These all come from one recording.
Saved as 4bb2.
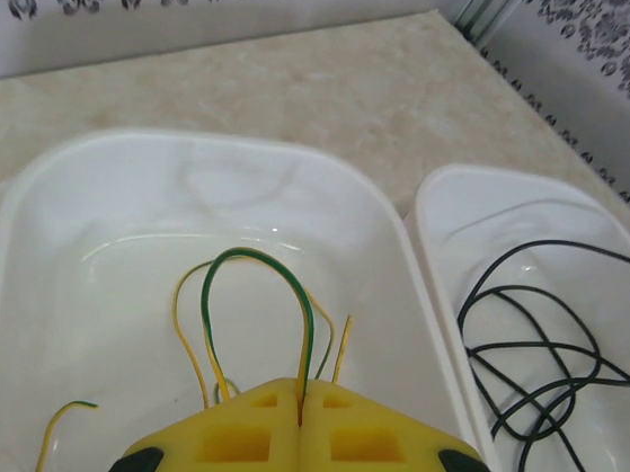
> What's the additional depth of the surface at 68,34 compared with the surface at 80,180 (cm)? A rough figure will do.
The distance from the camera to the surface at 68,34 exceeds that to the surface at 80,180 by 7 cm.
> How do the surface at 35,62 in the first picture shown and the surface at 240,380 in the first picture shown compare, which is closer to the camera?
Weighing the surface at 35,62 in the first picture shown against the surface at 240,380 in the first picture shown for camera distance, the nearer is the surface at 240,380 in the first picture shown.
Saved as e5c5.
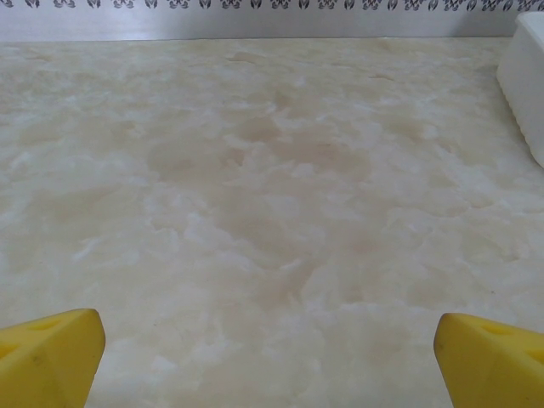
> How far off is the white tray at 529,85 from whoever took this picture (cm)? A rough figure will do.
In this image, the depth of the white tray at 529,85 is roughly 30 cm.
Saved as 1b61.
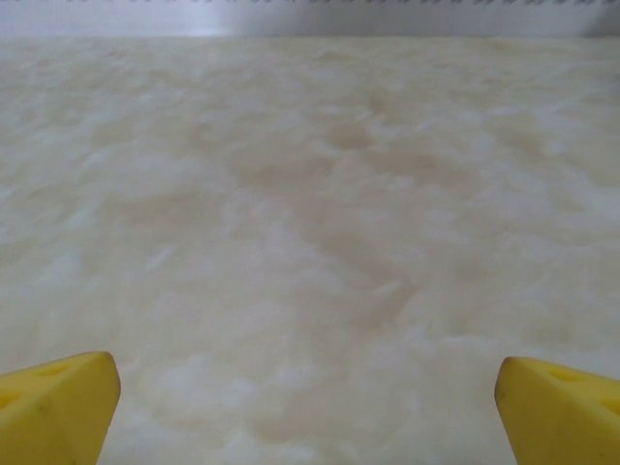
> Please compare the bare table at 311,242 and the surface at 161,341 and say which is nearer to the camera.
Of the surface at 161,341 and the bare table at 311,242, the one nearer the lens is the surface at 161,341.
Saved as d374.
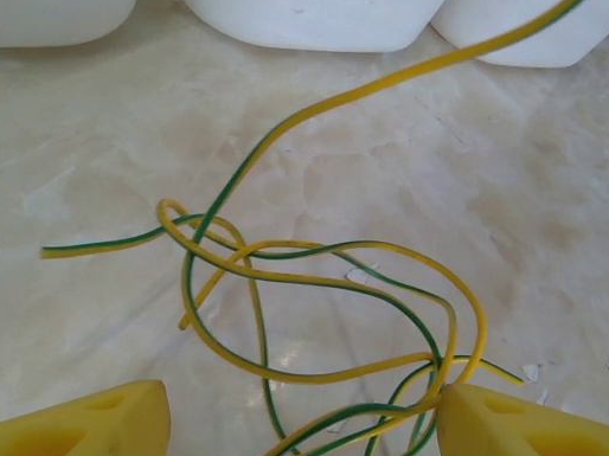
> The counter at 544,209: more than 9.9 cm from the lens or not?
yes
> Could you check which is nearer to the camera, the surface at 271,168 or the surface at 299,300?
Of the surface at 271,168 and the surface at 299,300, the lower depth value goes to the surface at 299,300.
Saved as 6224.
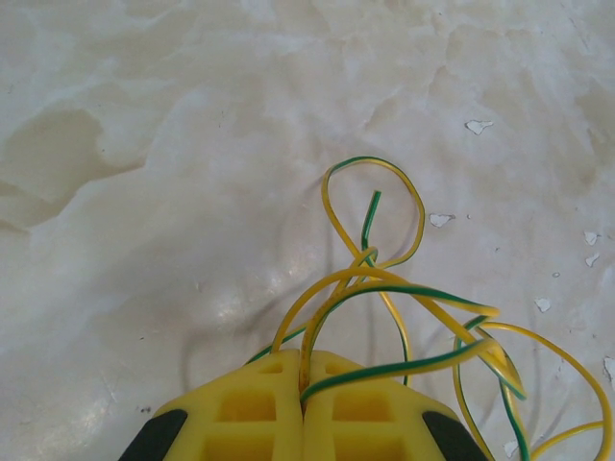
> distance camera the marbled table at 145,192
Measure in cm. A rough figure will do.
From the viewpoint of this photo, the marbled table at 145,192 is 11 cm away.
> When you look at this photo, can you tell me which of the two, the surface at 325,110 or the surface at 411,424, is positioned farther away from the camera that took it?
In this photo, of the surface at 325,110 and the surface at 411,424, the more distant one is the surface at 325,110.
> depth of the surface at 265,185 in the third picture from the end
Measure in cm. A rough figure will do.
The camera is separated from the surface at 265,185 in the third picture from the end by 24 cm.
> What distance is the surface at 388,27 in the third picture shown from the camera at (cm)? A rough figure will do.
Looking through the camera, the surface at 388,27 in the third picture shown is about 42 cm away.
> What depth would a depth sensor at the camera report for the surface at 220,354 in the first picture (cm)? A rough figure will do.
The surface at 220,354 in the first picture lies at roughly 21 cm from the camera.
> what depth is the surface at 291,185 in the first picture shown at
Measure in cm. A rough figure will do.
The image puts the surface at 291,185 in the first picture shown at a depth of 22 cm.
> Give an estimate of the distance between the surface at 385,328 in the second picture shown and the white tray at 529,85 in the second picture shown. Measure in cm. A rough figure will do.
The direct distance between the surface at 385,328 in the second picture shown and the white tray at 529,85 in the second picture shown works out to 28 cm.
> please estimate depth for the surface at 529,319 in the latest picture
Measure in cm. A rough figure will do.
The surface at 529,319 in the latest picture is at a depth of 14 cm.
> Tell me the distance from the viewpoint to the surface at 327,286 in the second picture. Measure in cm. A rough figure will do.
The camera depth at the surface at 327,286 in the second picture is 18 cm.
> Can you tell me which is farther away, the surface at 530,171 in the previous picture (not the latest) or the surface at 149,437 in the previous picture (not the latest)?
Depth comparison of the surface at 530,171 in the previous picture (not the latest) and the surface at 149,437 in the previous picture (not the latest): the farther is the surface at 530,171 in the previous picture (not the latest).
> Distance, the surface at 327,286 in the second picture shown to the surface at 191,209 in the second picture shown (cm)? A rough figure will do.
A string stretched from the surface at 327,286 in the second picture shown to the surface at 191,209 in the second picture shown would measure 10 cm.
